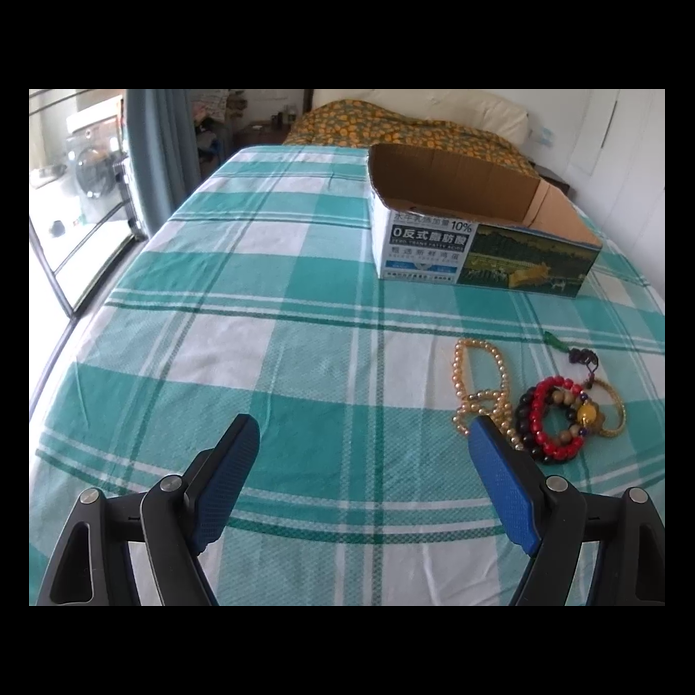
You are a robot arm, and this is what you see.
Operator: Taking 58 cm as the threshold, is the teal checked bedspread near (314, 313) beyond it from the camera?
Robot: no
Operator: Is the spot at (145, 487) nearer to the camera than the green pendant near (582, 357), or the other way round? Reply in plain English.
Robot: It's the spot at (145, 487).
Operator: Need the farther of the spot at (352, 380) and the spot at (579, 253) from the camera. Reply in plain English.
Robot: the spot at (579, 253)
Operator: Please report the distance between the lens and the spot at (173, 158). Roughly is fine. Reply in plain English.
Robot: Roughly 128 cm.
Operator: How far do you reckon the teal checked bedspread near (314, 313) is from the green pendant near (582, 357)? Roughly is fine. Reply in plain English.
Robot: The distance is about 27 cm.
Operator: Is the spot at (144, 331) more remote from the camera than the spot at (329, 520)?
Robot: yes
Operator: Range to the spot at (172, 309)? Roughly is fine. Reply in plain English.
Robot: It's roughly 27 cm from the lens.
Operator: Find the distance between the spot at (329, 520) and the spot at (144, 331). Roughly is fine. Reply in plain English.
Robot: They're about 22 cm apart.
